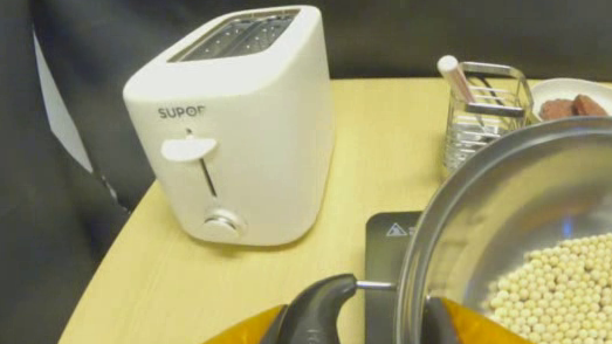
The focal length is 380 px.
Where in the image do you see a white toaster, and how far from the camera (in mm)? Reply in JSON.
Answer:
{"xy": [234, 122], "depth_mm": 240}

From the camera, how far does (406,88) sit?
55.0 centimetres

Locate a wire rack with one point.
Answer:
(483, 110)

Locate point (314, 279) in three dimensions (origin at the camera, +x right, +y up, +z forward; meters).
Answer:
(0.005, -0.102, 0.302)

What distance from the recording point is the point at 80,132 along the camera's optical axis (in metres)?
0.707

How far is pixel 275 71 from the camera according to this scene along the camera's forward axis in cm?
23.9

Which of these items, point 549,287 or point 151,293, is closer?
point 549,287

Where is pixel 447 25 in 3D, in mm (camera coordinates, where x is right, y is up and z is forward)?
(210, 252, 495)

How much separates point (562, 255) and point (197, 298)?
0.936ft

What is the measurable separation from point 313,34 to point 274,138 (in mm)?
135

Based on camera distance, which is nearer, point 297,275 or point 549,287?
point 549,287

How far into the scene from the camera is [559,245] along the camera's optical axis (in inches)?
8.19

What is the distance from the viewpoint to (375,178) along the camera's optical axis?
1.300 feet

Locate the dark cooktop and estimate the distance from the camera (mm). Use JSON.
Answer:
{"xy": [383, 269], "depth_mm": 239}

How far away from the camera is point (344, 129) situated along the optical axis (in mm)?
480

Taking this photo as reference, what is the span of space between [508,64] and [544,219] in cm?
42.0

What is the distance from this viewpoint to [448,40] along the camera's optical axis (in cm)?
51.2

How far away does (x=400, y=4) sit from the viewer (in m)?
0.487

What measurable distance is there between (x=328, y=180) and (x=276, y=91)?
18.3cm

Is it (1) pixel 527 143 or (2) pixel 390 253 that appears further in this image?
(2) pixel 390 253
